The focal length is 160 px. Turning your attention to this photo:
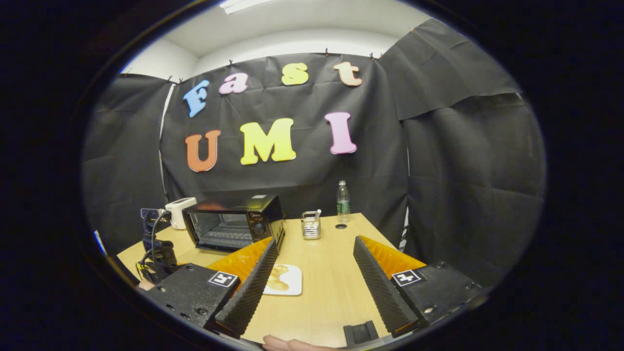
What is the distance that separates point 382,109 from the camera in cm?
89.7

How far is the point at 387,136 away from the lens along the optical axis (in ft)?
2.931

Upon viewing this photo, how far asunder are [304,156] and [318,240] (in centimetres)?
55.2

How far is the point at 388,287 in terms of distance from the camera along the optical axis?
58 millimetres

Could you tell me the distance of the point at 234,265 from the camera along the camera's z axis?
0.086 meters

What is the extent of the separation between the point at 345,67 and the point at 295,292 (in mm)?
1443

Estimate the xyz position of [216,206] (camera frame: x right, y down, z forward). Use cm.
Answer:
(-32.3, 10.5, 44.7)

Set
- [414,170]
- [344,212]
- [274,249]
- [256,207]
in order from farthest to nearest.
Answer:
[414,170] → [344,212] → [256,207] → [274,249]

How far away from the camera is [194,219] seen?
16.35 inches

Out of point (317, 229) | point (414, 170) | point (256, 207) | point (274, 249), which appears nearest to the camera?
point (274, 249)

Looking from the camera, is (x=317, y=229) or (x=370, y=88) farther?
(x=370, y=88)

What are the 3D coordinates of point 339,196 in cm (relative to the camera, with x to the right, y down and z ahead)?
(11.9, 9.2, 70.0)

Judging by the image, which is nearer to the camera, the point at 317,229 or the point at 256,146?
the point at 317,229

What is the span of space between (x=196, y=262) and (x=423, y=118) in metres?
1.274

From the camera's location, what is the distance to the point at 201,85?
82.1 centimetres

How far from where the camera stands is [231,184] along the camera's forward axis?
0.890 m

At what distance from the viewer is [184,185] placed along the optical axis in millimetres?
869

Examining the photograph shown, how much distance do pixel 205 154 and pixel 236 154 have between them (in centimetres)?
25.0

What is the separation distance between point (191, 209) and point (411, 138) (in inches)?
45.96

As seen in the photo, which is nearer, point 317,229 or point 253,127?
point 317,229

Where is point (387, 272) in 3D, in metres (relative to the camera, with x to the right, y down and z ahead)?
(0.049, 0.070, 0.077)

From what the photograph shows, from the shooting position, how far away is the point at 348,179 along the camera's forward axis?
0.918 meters

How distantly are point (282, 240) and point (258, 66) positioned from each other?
53.05 inches
